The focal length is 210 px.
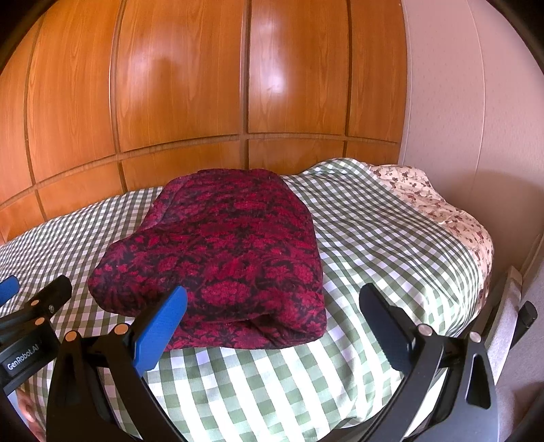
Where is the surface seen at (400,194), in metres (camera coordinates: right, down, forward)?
(0.423, -0.112, 0.590)

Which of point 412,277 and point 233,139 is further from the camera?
point 233,139

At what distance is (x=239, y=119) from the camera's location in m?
0.553

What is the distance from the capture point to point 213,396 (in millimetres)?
143

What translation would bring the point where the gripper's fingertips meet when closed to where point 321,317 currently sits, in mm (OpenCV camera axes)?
(36, 30, 12)

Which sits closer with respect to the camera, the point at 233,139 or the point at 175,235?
the point at 175,235

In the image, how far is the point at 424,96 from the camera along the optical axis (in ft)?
2.160

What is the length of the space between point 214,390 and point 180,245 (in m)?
0.140

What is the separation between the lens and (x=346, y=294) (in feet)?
0.793

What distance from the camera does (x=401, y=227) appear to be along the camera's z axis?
16.29 inches

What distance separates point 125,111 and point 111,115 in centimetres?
4.3

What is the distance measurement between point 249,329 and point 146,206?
0.428 metres

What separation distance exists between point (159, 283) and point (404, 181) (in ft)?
2.740

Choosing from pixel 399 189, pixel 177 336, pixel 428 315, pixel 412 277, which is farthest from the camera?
pixel 399 189

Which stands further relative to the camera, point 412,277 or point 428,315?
point 412,277

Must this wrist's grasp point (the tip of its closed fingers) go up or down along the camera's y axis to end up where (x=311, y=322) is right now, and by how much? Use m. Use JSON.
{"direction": "down", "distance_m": 0.031}

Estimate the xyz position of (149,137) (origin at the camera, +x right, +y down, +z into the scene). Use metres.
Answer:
(-0.340, -0.253, 0.472)

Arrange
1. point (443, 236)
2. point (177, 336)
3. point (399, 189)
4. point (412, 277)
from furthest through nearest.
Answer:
1. point (399, 189)
2. point (443, 236)
3. point (412, 277)
4. point (177, 336)

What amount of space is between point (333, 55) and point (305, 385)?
861mm

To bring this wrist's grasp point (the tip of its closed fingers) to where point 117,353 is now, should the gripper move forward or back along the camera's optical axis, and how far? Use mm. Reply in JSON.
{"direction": "back", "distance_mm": 80}

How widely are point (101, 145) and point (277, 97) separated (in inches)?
21.52

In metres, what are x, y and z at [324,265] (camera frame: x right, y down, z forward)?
(0.075, 0.054, 0.290)

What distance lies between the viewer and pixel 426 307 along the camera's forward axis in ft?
0.713

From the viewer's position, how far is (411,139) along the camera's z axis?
81.9 cm

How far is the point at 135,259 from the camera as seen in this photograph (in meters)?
0.130

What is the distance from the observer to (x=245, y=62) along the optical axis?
46.1 cm

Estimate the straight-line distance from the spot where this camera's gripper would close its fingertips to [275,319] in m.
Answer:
0.027
